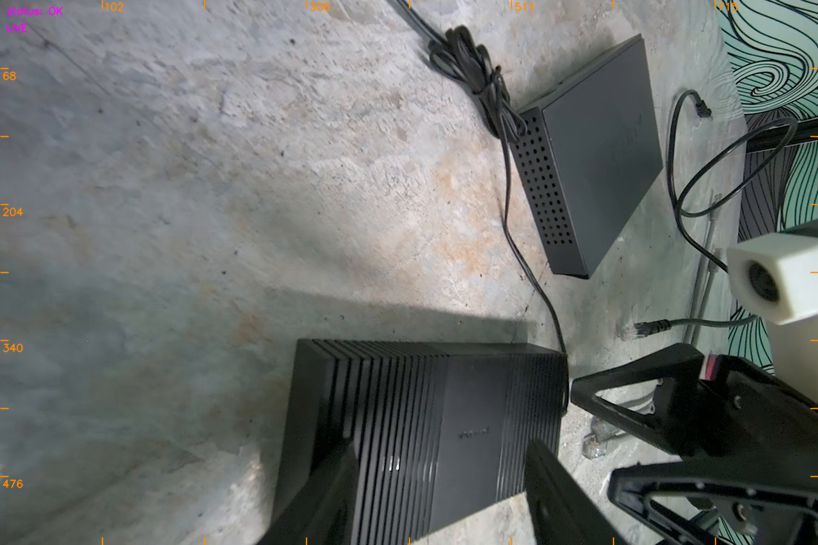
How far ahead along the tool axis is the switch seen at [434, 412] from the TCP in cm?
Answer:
2.3 cm.
